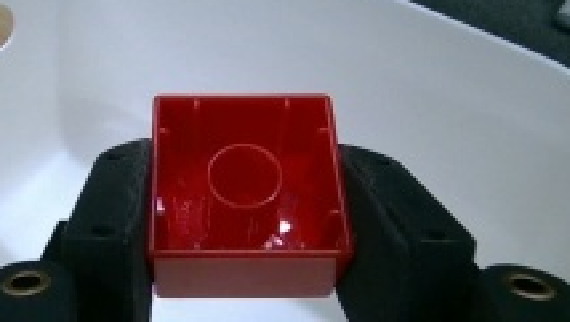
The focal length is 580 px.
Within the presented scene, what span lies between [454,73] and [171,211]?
0.139m

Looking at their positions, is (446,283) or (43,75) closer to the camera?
(446,283)

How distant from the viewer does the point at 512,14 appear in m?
1.495

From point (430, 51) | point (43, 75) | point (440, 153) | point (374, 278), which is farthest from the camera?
point (43, 75)

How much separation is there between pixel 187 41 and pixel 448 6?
4.403 ft

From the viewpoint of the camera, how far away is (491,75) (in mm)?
204

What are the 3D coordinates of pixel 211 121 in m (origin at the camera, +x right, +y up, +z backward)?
(-0.014, 0.008, -0.112)

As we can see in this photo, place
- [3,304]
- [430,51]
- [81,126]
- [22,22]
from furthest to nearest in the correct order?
[81,126] > [22,22] > [430,51] > [3,304]

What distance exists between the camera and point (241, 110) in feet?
0.365

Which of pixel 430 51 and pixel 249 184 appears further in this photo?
pixel 430 51

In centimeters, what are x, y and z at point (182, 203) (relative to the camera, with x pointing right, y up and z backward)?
(-1.9, -0.8, -10.6)

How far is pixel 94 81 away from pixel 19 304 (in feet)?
0.931

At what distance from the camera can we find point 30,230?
0.995ft

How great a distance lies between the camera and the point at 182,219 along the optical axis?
0.103 meters

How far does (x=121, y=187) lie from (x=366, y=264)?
4.0 cm

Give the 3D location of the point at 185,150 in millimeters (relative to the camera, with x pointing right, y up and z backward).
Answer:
(-20, 2, -114)

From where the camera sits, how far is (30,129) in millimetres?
312

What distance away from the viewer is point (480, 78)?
0.207 m

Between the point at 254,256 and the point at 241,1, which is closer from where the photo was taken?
the point at 254,256

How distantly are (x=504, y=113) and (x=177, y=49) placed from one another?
0.157 meters

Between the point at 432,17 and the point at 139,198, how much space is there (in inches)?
5.77

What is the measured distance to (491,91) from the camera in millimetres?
207

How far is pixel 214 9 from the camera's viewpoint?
0.257 meters
